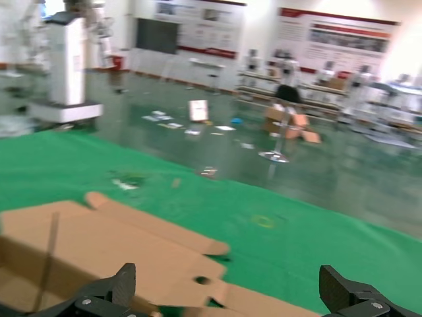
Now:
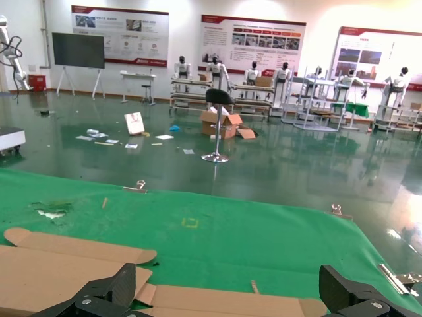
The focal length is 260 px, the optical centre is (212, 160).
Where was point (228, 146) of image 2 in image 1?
[288, 147]
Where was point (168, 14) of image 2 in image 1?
[246, 5]
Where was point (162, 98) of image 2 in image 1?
[226, 89]
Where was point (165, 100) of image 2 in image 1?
[228, 91]
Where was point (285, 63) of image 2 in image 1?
[365, 66]
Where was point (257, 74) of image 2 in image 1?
[331, 75]
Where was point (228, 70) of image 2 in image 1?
[300, 68]
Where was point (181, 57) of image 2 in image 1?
[252, 50]
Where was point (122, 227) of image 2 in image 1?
[192, 212]
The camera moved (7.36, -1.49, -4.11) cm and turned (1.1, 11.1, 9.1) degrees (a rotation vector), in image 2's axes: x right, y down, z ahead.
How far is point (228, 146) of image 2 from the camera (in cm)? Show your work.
Same point in image 1: (288, 147)
Lens distortion: small
Corrected for the turn = (288, 147) rotated by (-1.1, -11.1, -9.1) degrees = (233, 145)
Shift in x = 233 - 228 = 5 px, too small to triangulate
Depth by eye ≈ 351.9 cm
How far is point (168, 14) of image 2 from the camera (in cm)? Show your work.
Same point in image 1: (246, 5)
Lens distortion: small
Corrected for the turn = (246, 5) rotated by (-1.1, -11.1, -9.1) degrees = (171, 12)
Shift in x = 171 - 168 = 3 px, too small to triangulate
Depth by eye ≈ 470.0 cm
